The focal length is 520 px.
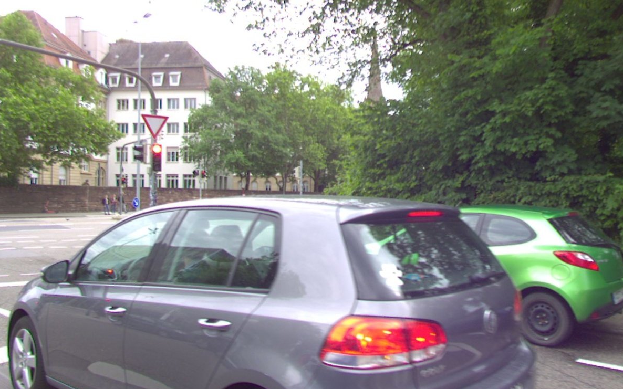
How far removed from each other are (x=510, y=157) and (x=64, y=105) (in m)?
39.3

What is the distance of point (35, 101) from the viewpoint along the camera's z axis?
40448 mm

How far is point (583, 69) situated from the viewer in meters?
9.42

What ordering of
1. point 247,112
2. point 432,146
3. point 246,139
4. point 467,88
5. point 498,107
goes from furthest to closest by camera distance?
point 247,112
point 246,139
point 432,146
point 467,88
point 498,107

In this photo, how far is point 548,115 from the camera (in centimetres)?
946

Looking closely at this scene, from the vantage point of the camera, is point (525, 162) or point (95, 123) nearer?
point (525, 162)

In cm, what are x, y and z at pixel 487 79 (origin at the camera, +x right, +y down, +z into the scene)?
(383, -244, 1111)

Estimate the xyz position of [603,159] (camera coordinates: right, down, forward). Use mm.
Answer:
(5337, -618, 9248)

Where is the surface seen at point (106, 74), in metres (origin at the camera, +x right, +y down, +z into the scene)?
(-27.11, -15.51, 71.38)

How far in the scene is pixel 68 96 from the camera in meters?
41.1

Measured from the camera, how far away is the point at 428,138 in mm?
11718

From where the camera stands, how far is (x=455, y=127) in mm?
9645

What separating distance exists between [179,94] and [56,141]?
28.1m

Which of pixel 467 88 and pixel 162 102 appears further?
pixel 162 102

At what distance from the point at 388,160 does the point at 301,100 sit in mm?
52718

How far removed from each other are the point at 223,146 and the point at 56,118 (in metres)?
25.2

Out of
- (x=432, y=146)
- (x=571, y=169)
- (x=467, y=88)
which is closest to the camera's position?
(x=571, y=169)

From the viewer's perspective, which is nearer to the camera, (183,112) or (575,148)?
(575,148)

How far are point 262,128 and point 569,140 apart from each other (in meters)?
54.9

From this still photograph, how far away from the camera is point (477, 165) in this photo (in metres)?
9.94

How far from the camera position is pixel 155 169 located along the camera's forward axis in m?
69.3

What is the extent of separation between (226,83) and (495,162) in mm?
56970

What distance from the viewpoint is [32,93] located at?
41.1 m
